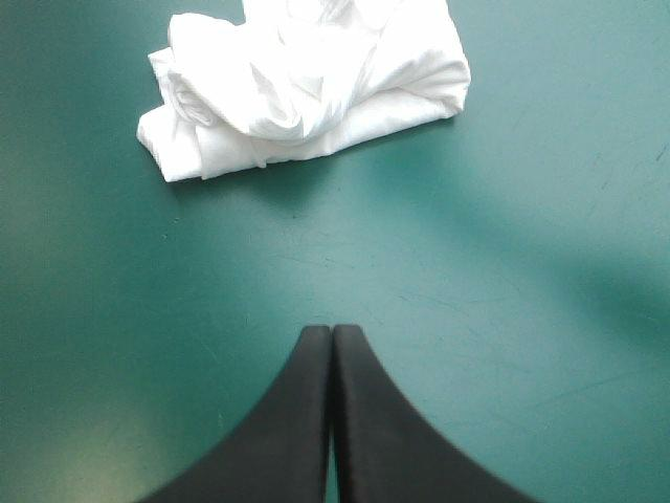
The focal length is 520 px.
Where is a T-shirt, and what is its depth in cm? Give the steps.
Position in the image: (303, 90)
Edges: (163, 101), (461, 44)
Span in the image = √((461 − 163)² + (101 − 44)²) = 303 px
Real span ≈ 23.7 cm
Distance = focal length × real span ÷ span in the image = 520 × 23.7 ÷ 303 = 40.7 cm
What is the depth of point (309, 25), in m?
0.425
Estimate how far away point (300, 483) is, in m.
0.061
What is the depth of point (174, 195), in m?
0.399
